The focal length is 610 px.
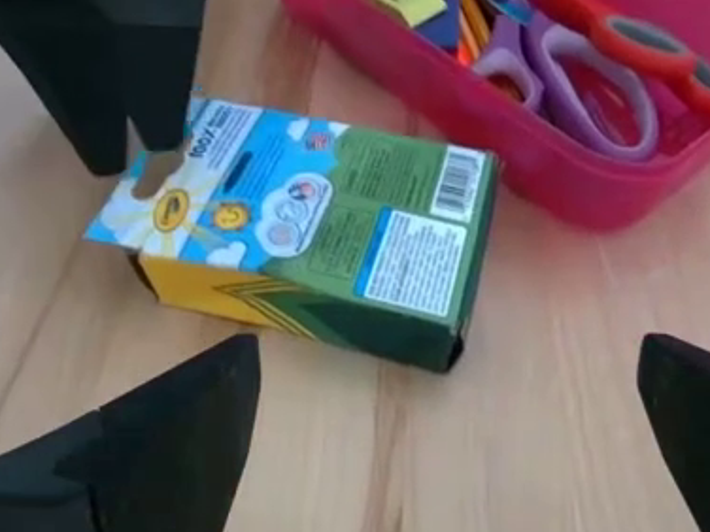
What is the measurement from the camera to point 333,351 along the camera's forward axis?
19.3cm

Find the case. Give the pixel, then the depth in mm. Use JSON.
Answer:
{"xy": [595, 193], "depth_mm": 196}

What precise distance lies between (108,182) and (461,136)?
0.451 ft

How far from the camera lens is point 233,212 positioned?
19.0 cm

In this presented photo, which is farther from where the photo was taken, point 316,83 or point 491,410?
point 316,83

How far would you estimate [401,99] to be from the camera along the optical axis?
10.24 inches

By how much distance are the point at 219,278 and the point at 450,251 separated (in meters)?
0.069

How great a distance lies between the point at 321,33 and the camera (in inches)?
11.08

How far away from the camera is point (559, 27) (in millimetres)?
255

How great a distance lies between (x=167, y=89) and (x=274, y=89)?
0.092 meters

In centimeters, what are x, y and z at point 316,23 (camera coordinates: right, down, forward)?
(-1.8, -11.2, 28.0)

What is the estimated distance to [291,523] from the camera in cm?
16.4

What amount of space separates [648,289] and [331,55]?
17.3 cm

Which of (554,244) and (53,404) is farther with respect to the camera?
(554,244)

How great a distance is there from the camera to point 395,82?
25.4 centimetres

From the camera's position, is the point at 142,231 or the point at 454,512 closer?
the point at 454,512

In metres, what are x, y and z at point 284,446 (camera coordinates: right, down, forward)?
(-0.020, 0.051, 0.176)

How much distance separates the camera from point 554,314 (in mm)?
199
